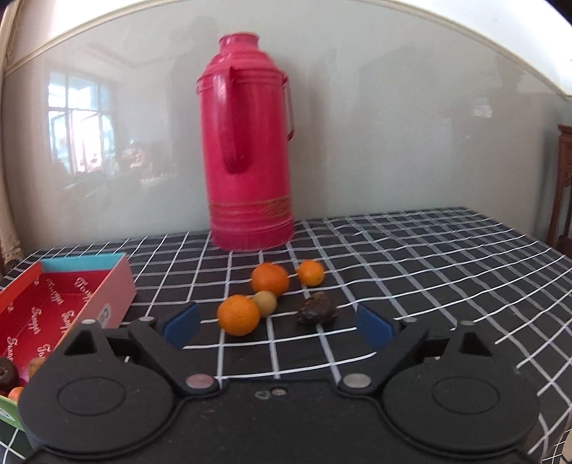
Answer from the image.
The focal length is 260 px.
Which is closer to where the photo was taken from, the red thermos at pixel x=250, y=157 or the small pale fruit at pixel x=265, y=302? the small pale fruit
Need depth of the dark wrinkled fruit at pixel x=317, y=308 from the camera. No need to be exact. around 24 centimeters
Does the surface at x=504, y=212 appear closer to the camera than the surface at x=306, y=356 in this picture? nope
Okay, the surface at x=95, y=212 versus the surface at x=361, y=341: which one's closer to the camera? the surface at x=361, y=341
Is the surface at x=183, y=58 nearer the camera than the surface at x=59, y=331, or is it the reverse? the surface at x=59, y=331
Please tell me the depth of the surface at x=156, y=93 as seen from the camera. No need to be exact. around 43 centimeters
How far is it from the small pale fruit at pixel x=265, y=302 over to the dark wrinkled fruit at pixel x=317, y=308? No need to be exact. around 5 centimeters
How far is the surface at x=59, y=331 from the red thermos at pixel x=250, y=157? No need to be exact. around 34 centimeters
